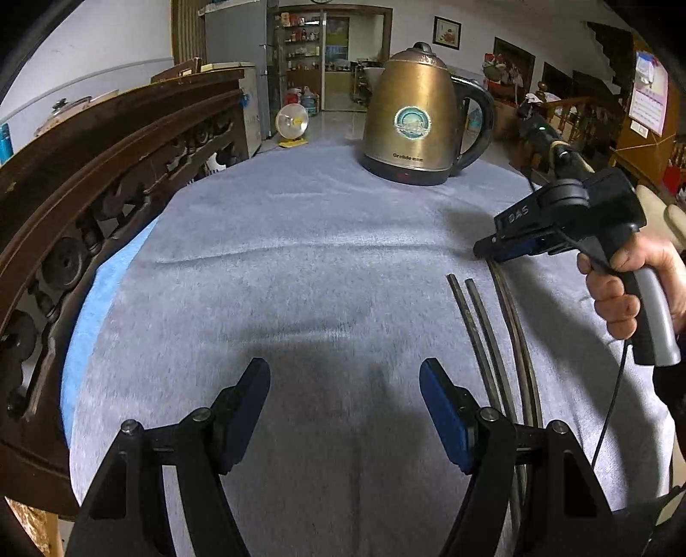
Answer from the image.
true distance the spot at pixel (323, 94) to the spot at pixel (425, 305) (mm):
4525
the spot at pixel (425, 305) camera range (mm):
214
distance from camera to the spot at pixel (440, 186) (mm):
374
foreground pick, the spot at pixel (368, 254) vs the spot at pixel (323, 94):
spot at pixel (368, 254)
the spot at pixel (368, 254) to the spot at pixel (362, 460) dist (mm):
182
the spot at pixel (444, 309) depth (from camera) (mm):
212
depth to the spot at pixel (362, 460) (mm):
135
